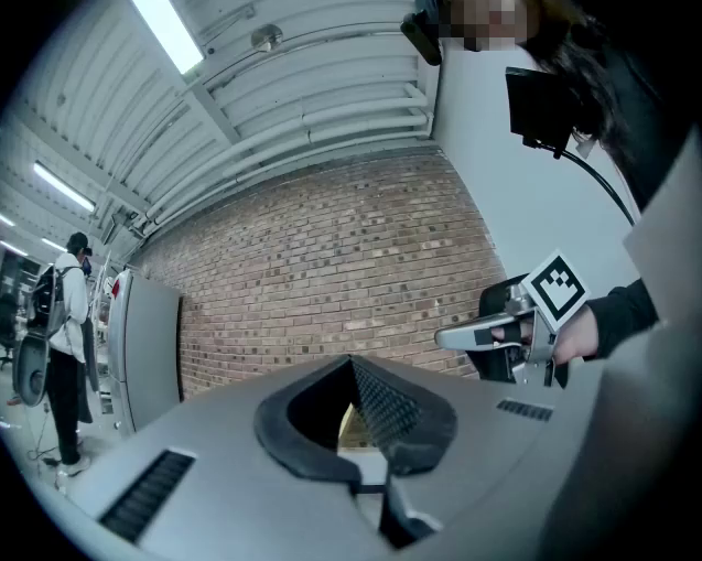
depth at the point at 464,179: 1.09 meters
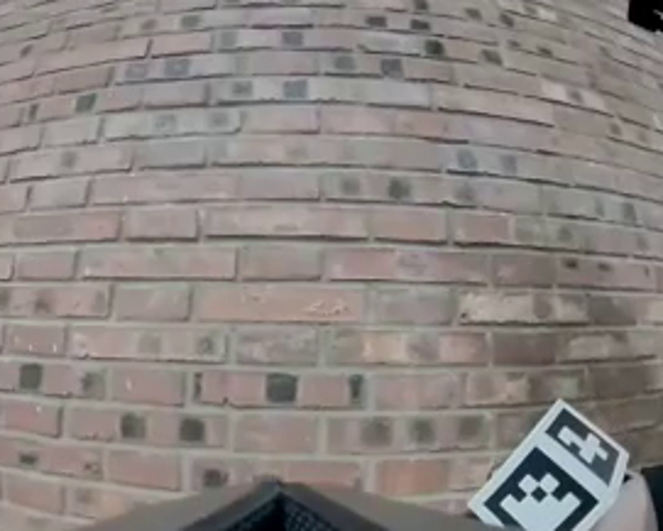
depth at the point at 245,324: 0.49 meters
